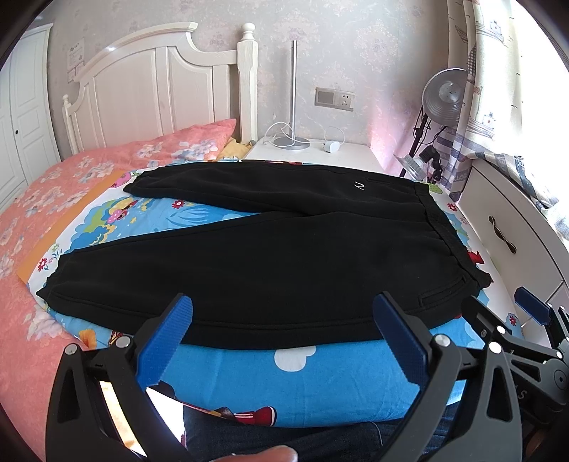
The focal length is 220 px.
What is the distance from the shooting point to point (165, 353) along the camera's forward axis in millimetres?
75

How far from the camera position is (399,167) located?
0.970 meters

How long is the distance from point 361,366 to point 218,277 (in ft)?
0.737

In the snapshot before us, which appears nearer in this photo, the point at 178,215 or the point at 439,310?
the point at 439,310

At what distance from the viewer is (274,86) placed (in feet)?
2.712

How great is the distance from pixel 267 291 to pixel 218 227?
165mm

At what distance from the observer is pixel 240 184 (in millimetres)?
483

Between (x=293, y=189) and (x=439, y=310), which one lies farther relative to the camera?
(x=293, y=189)

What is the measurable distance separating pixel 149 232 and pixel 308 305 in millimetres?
342

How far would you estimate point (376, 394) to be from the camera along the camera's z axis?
0.613ft

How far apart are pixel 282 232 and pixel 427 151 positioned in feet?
2.197

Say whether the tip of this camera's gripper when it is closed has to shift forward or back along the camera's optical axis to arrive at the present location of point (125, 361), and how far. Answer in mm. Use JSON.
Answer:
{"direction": "back", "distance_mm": 78}

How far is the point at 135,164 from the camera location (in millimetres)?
723

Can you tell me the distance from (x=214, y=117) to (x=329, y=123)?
1.781 feet

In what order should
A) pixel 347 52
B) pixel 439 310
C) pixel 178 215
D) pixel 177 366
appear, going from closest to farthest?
pixel 177 366 → pixel 439 310 → pixel 178 215 → pixel 347 52

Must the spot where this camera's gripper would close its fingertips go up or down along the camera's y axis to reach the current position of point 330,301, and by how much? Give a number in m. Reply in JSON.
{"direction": "down", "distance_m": 0.052}

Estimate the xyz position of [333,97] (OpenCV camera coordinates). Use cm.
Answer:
(21.7, -60.8, 82.5)

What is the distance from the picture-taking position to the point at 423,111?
663 millimetres

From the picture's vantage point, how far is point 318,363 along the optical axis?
0.223 m

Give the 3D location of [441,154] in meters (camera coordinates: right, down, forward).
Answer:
(0.656, -0.334, 0.701)

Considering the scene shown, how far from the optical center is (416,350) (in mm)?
64

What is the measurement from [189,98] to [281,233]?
92.3cm

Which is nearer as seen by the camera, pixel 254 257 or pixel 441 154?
pixel 254 257

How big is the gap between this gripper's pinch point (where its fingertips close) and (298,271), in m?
0.180

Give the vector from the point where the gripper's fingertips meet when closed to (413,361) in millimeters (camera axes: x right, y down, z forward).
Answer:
(51, 16, -65)

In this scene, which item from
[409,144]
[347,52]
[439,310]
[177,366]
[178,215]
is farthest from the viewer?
[409,144]

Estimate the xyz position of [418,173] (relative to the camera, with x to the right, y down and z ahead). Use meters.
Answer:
(0.482, -0.217, 0.670)
